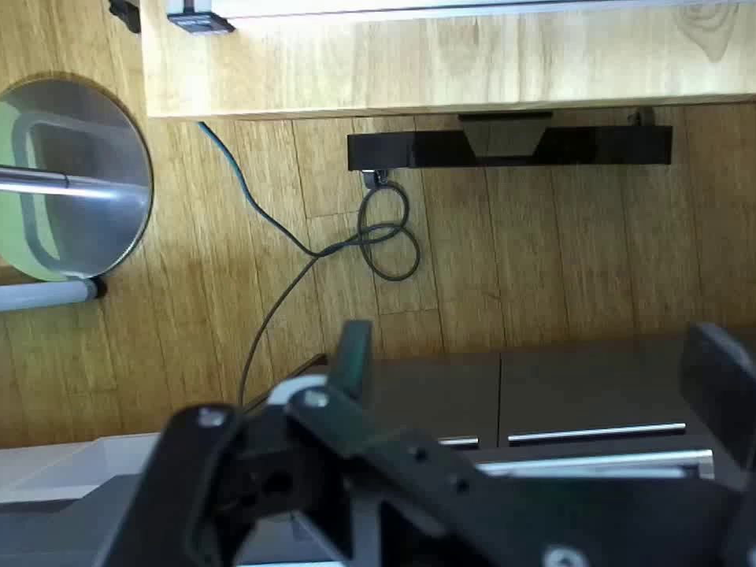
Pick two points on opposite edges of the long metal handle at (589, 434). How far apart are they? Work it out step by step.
True size ≈ 17.4 cm
Opposite edges: (508, 440), (685, 427)
Size in the image = sqrt((685 - 508)^2 + (440 - 427)^2) = 177 px
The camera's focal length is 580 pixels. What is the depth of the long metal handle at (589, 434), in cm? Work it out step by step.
Depth = focal length * true size / size in the image = 580 * 17.4 / 177 = 57.0 cm
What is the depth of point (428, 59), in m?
0.451
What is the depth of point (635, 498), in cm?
9.2
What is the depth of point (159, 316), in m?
1.397
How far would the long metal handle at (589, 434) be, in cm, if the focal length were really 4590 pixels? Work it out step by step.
Depth = focal length * true size / size in the image = 4590 * 17.4 / 177 = 451.2 cm
